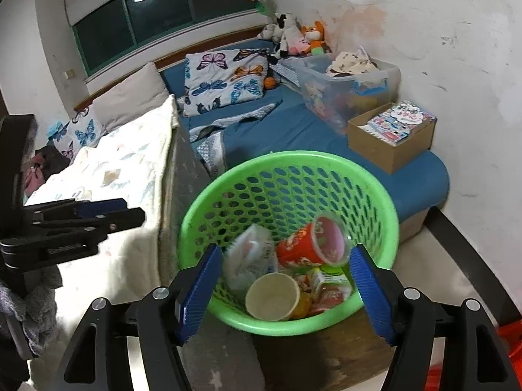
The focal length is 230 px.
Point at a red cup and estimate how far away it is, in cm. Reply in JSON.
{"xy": [324, 241], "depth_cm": 36.1}
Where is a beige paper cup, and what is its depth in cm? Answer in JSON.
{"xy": [272, 298], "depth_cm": 29.0}
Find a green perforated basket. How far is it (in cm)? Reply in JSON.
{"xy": [278, 191], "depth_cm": 39.2}
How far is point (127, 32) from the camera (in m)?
1.53
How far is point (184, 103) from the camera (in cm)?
143.8
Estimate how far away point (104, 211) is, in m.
0.18
